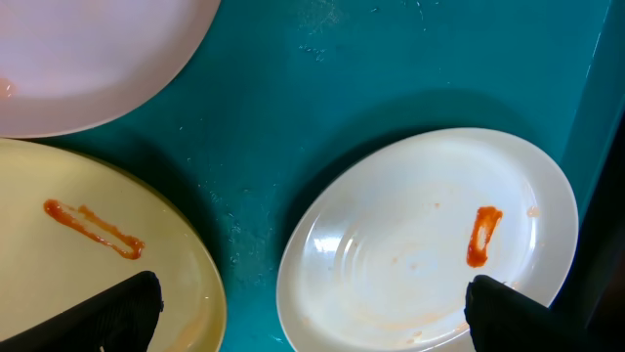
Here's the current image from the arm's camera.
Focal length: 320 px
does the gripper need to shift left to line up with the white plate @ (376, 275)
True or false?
false

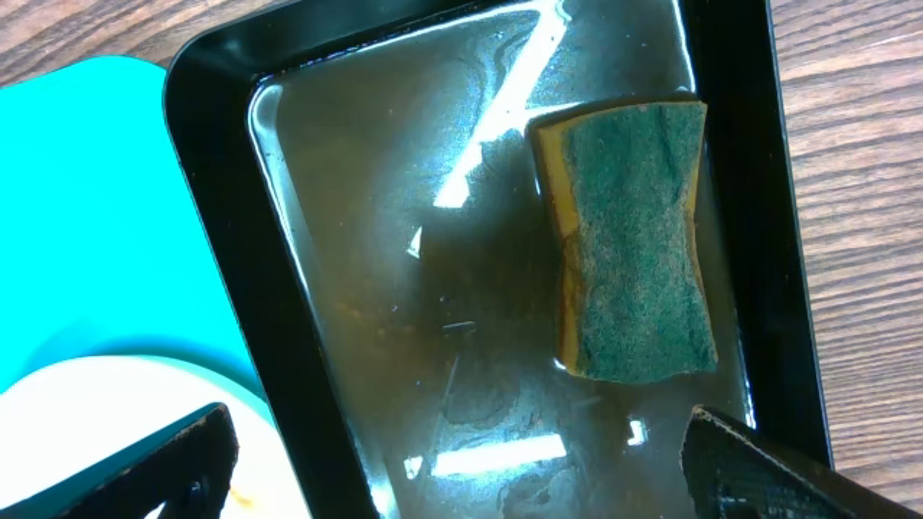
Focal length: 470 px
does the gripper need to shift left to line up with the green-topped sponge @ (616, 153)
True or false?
false

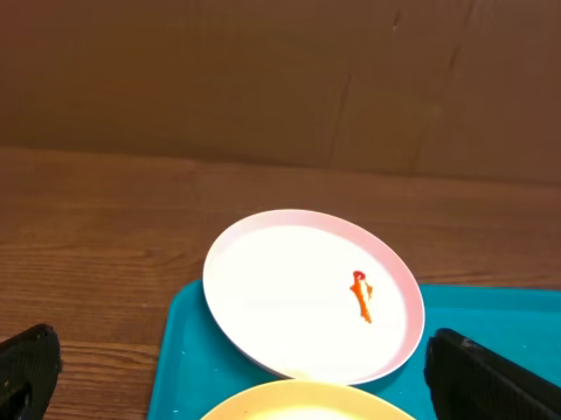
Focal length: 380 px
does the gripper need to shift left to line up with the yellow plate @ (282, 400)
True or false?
false

